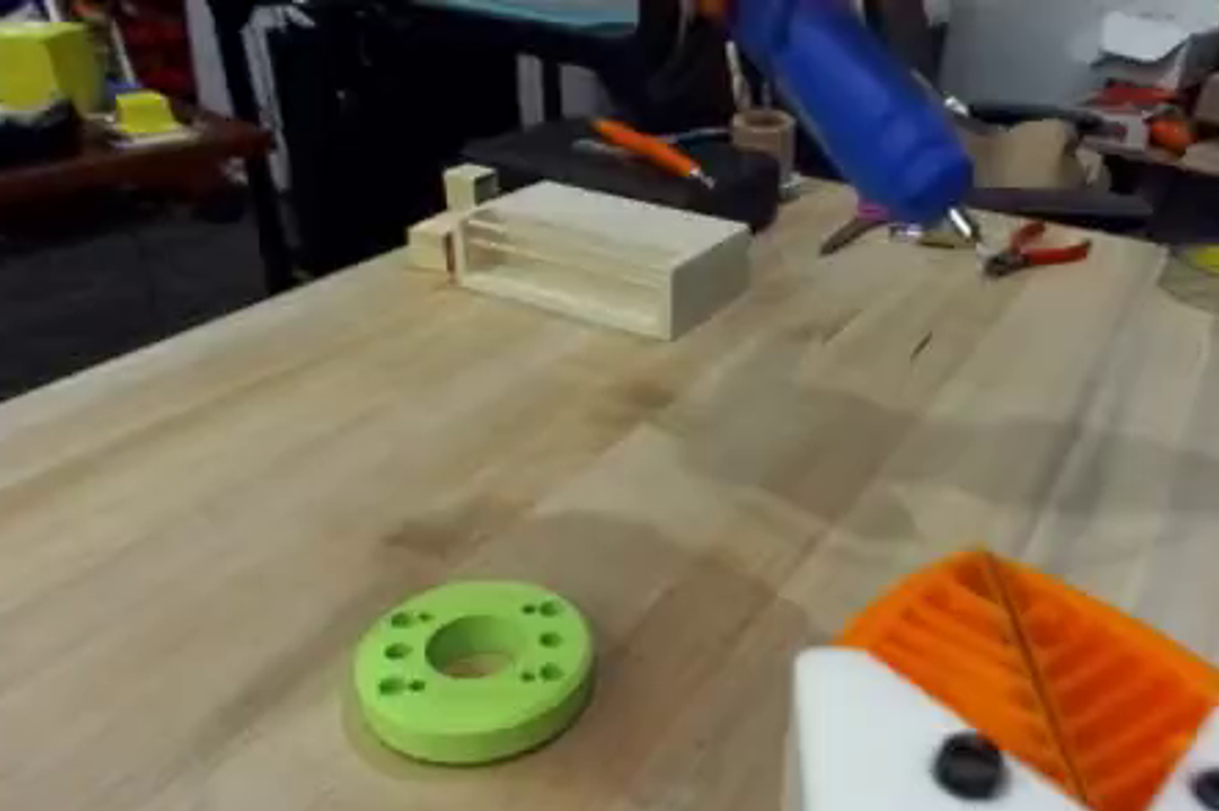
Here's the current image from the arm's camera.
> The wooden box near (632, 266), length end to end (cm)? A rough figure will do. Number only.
21
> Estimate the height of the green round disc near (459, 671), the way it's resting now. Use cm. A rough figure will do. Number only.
2
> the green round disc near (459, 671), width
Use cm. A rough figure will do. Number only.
9
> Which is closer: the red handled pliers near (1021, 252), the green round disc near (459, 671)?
green round disc
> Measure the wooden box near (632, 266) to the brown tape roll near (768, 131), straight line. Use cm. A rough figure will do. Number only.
31
